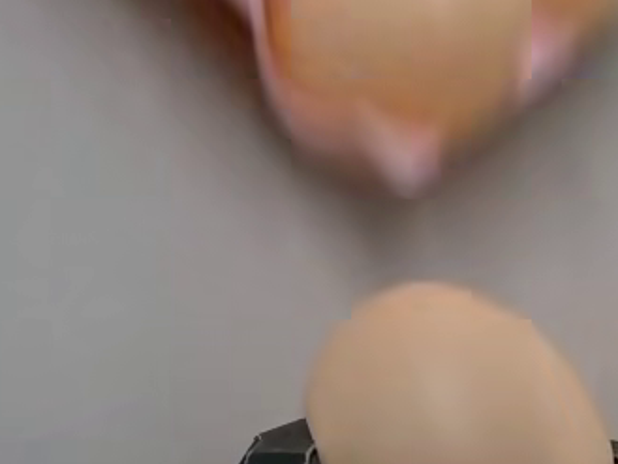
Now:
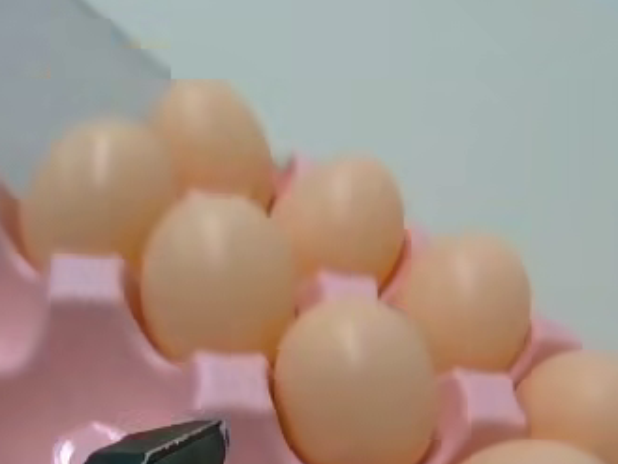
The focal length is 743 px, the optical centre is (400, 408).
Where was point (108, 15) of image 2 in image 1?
out of view
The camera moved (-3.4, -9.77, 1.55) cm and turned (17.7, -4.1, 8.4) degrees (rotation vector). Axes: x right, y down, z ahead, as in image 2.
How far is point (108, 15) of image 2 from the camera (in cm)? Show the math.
In image 1: out of view, so can't triangulate
Depth ≈ 32.4 cm
